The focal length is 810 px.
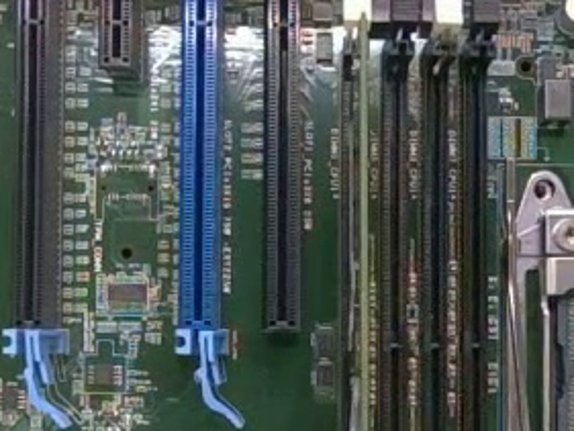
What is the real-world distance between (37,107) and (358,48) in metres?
0.084

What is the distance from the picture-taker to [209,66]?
21.2cm

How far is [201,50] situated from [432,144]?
63 millimetres

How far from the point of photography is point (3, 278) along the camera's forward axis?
8.29 inches

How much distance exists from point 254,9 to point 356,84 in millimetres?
40

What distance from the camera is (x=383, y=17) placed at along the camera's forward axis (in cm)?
20.7

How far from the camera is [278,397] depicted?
0.666 feet

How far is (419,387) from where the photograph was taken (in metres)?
0.200

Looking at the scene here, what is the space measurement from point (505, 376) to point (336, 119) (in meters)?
0.080

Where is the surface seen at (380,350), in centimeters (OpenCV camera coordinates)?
(2.4, 3.4, 20.3)

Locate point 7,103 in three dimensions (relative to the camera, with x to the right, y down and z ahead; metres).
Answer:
(-0.072, -0.028, 0.217)

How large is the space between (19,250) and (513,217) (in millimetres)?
126

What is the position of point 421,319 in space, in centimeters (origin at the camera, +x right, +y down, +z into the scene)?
(3.5, 2.7, 20.3)

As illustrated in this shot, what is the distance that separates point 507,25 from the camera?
0.711 feet

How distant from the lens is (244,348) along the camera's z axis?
0.205m

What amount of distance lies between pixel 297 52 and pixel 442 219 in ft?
0.188

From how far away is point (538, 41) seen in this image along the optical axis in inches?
8.49

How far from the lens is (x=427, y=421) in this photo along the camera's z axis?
199mm
